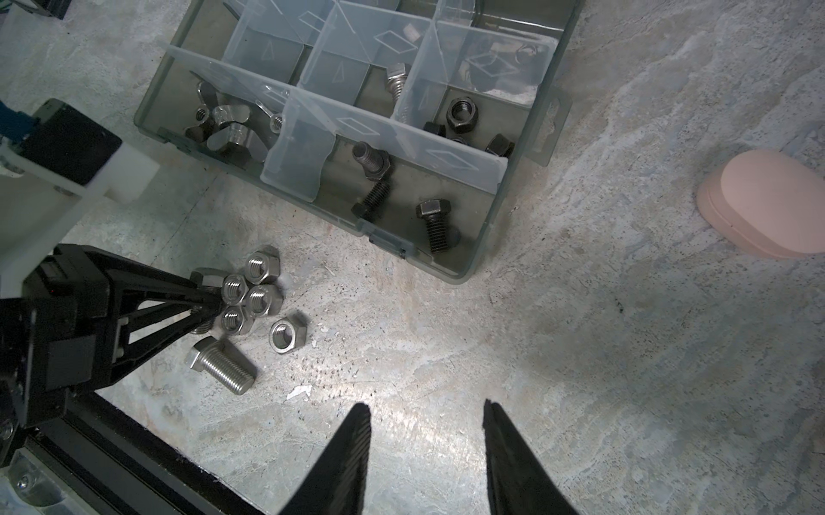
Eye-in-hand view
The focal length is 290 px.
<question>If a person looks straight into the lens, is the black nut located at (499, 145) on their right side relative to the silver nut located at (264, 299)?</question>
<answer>no</answer>
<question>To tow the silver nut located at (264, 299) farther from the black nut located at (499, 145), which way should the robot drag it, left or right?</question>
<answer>left</answer>
